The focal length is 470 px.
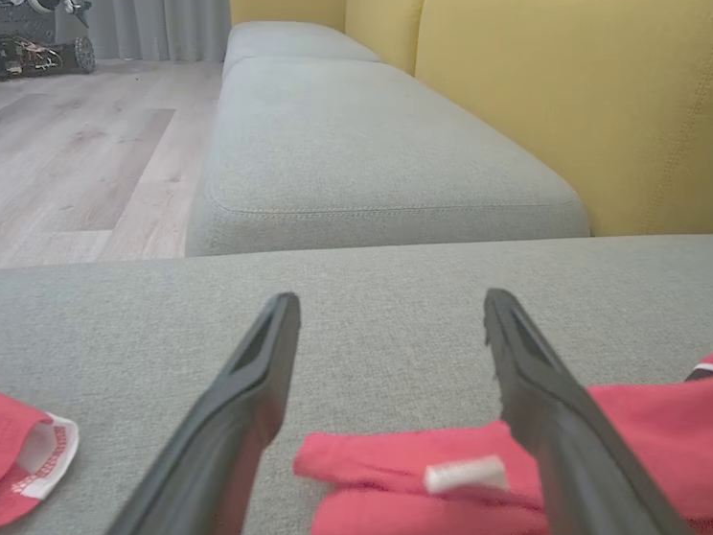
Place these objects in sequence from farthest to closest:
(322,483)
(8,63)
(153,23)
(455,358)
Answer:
1. (153,23)
2. (8,63)
3. (455,358)
4. (322,483)

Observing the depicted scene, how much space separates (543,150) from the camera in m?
0.825

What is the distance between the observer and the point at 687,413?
0.573 ft

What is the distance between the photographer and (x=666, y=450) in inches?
6.64

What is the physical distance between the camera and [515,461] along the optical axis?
0.183m

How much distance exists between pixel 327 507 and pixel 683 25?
68.7cm

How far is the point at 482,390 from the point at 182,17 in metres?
3.649

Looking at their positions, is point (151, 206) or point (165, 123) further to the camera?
point (165, 123)

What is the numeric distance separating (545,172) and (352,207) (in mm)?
335

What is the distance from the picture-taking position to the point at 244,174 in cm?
62.1

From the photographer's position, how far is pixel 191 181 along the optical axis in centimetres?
148.5

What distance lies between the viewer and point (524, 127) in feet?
2.907

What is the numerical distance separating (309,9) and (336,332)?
104.38 inches

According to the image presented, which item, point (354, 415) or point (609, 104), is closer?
point (354, 415)

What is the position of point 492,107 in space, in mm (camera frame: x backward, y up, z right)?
(-1008, 352, 298)

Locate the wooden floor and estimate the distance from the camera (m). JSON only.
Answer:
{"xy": [14, 158], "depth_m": 1.564}

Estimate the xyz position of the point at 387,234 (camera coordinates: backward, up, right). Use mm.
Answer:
(-588, 42, 40)

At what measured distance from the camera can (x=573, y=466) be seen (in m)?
0.064
